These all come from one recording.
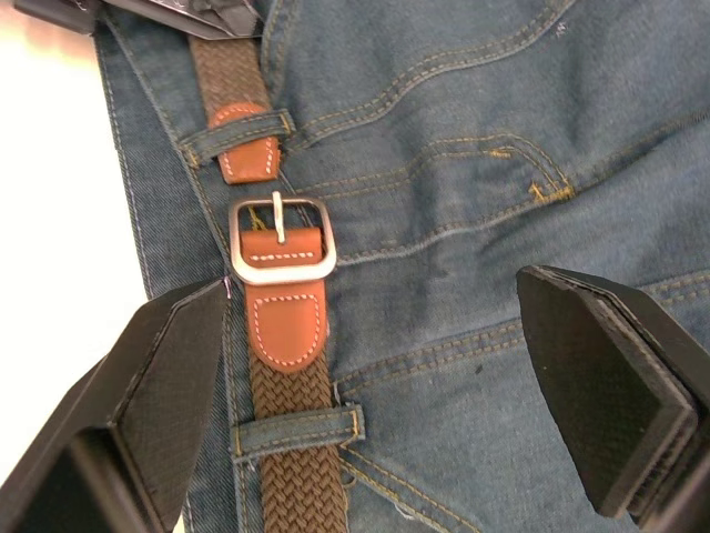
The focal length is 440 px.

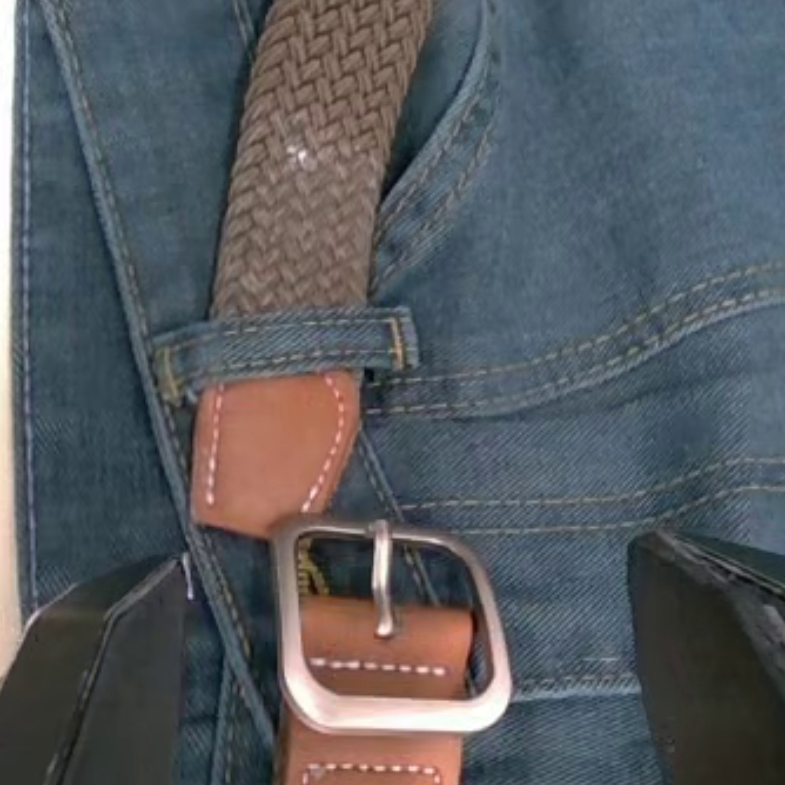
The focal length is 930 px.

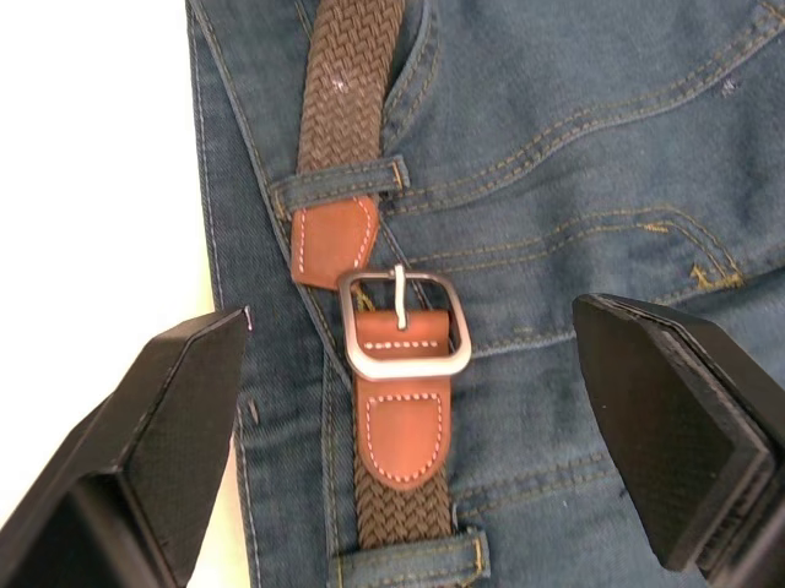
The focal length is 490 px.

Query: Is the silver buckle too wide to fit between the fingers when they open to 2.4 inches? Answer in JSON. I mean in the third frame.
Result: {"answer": false}
